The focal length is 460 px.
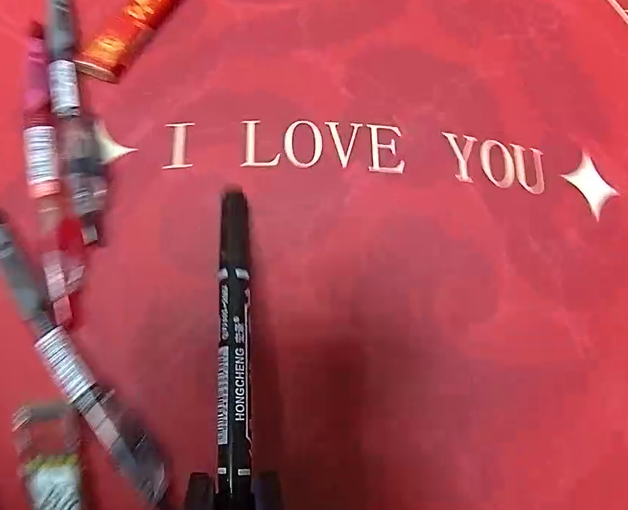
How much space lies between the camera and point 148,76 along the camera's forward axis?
0.153 m

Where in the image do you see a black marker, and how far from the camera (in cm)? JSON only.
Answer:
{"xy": [233, 351], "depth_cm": 11.4}

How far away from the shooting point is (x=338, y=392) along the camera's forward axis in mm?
135

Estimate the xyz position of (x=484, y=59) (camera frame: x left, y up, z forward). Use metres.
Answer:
(-0.068, 0.079, 0.160)

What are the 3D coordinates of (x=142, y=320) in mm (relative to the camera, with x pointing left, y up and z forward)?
(54, -20, 137)

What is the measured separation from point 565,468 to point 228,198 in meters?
0.147

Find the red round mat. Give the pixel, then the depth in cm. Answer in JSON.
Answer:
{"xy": [455, 343], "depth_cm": 14.0}

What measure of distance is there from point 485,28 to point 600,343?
126 millimetres

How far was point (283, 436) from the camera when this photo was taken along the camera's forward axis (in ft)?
0.433

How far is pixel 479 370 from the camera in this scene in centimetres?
13.9

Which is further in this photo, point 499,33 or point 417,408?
point 499,33

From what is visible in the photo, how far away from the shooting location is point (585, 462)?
135 millimetres

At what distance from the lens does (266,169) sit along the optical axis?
0.147 meters

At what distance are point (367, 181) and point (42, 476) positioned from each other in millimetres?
146

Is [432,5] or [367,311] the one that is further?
[432,5]

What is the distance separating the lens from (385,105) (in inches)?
6.05

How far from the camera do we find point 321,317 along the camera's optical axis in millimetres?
139
